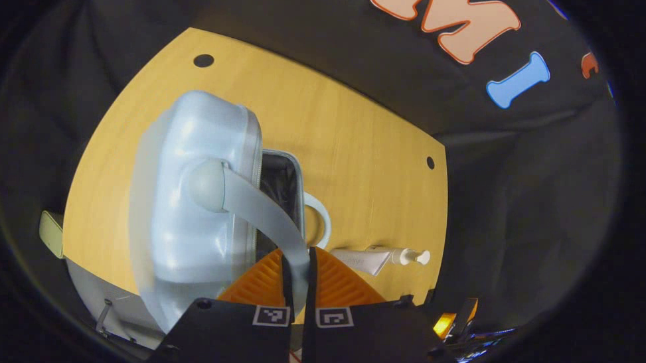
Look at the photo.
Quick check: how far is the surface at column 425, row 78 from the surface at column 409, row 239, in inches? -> 22.4 in.
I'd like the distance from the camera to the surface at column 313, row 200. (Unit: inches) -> 16.5 in.
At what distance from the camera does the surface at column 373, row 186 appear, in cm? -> 60.3 cm.
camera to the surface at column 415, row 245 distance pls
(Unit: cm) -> 64.1 cm.
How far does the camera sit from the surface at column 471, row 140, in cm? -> 77.0 cm.
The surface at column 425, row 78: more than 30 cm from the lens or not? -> Yes.
